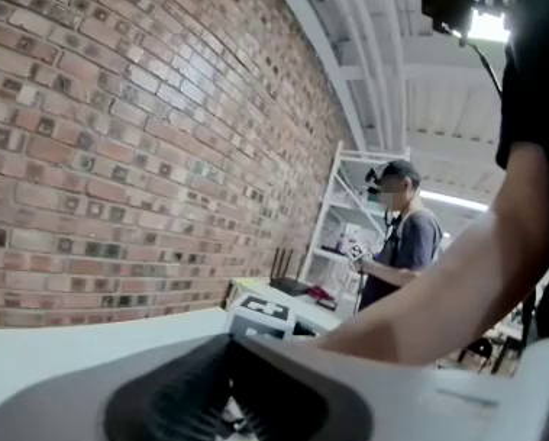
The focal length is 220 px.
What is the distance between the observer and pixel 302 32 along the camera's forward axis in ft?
4.26

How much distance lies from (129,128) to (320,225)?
67.34 inches

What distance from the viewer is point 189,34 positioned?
24.77 inches

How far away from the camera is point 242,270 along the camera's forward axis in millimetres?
1212

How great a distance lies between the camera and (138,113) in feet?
1.82

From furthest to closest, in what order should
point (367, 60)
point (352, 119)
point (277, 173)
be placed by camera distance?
point (352, 119) → point (367, 60) → point (277, 173)

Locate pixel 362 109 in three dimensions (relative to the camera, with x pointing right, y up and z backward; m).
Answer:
(1.159, 1.374, -2.639)

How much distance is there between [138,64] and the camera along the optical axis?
51.0 centimetres

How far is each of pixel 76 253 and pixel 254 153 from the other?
902mm

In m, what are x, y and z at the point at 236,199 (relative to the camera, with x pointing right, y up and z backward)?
(-0.179, 0.103, -1.046)

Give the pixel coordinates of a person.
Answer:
[403,241]

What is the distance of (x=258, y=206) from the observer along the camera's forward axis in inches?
47.92

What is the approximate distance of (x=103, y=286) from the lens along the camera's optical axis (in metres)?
0.55

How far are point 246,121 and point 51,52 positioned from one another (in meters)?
0.82

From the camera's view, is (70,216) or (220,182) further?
(220,182)

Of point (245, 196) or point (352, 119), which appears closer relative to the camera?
point (245, 196)

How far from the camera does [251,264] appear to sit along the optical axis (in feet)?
4.19

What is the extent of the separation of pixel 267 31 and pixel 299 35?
0.42m
